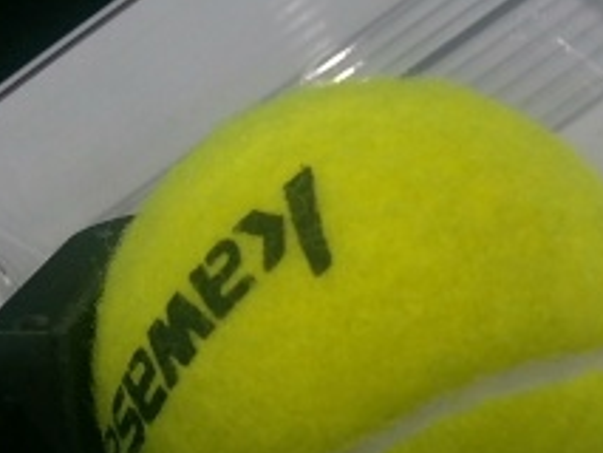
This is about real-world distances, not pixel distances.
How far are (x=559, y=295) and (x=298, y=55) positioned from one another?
238 millimetres

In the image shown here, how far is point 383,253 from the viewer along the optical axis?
5.5 centimetres

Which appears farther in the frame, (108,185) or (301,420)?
(108,185)

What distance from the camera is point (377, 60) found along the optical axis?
0.858 feet

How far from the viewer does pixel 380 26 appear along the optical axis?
0.269 metres

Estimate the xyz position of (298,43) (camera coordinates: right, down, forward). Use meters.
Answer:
(-0.001, -0.081, 0.280)

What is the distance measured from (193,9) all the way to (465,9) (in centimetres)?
11.0

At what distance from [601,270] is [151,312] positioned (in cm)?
4.5

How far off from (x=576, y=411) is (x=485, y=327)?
0.012 metres

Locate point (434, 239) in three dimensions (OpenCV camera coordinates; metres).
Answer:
(0.012, 0.001, 0.055)

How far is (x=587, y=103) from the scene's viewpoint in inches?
8.69

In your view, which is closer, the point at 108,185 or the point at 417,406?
the point at 417,406

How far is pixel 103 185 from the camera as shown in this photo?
10.90 inches

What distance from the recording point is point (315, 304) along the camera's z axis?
55mm

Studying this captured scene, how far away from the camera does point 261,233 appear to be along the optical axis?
5.9cm

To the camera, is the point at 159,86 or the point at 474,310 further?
the point at 159,86

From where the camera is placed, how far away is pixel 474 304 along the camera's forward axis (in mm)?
54

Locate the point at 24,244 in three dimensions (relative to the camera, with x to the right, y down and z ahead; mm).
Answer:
(-118, 8, 263)

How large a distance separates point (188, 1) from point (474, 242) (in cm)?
21.3

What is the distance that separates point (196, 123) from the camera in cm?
28.0

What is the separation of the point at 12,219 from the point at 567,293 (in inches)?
9.77

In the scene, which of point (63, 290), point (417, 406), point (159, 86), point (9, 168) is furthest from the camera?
point (159, 86)

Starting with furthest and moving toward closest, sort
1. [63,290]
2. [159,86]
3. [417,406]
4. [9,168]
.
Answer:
[159,86], [9,168], [63,290], [417,406]
